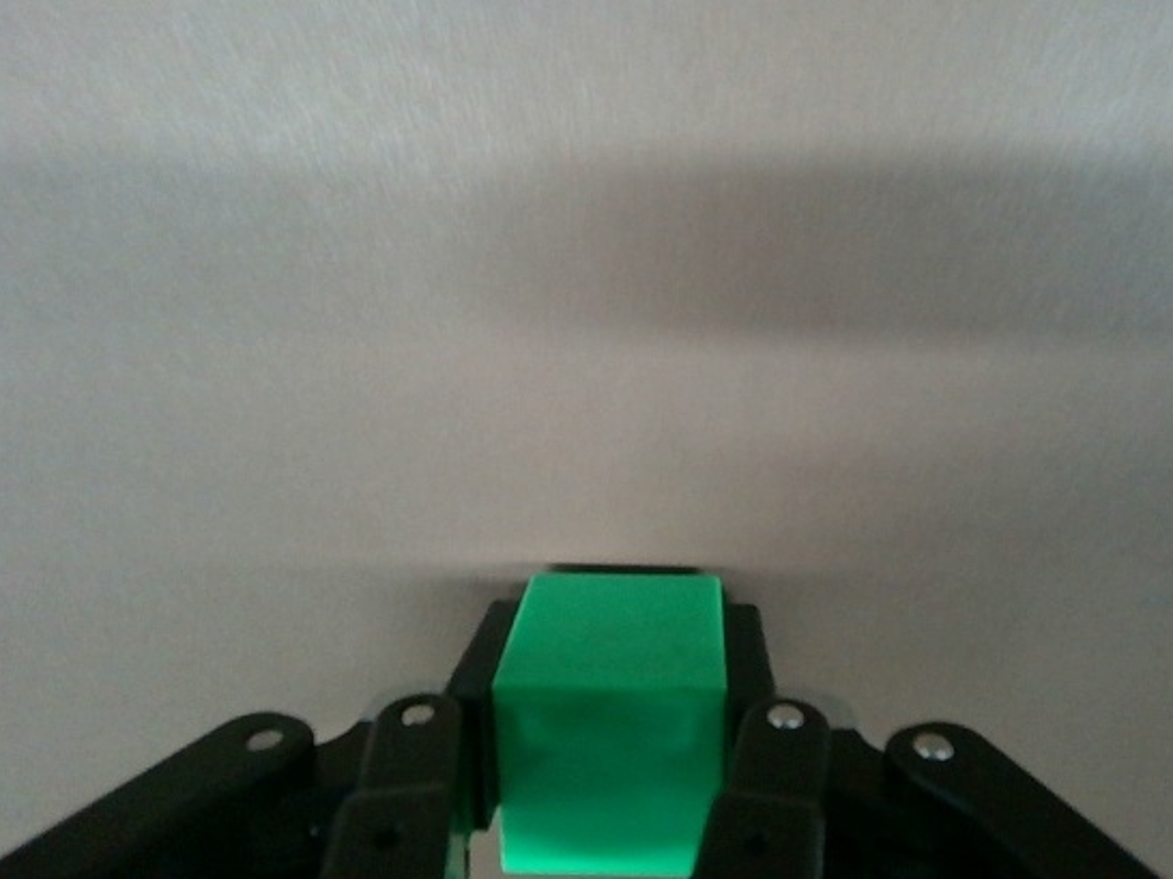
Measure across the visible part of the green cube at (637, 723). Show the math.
Physical span ≈ 3.5 cm
Edges: (492, 720), (724, 726)
Span in pixels = √((724 − 492)² + (726 − 720)²) = 232 px
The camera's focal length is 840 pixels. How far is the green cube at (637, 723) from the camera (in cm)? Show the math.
Distance from the camera = focal length × physical span / span in pixels = 840 × 3.5 / 232 = 12.7 cm
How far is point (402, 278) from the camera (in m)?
0.138
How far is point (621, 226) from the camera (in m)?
0.136
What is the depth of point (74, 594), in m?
0.154
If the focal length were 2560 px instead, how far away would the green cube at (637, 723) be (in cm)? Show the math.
Distance from the camera = focal length × physical span / span in pixels = 2560 × 3.5 / 232 = 38.6 cm
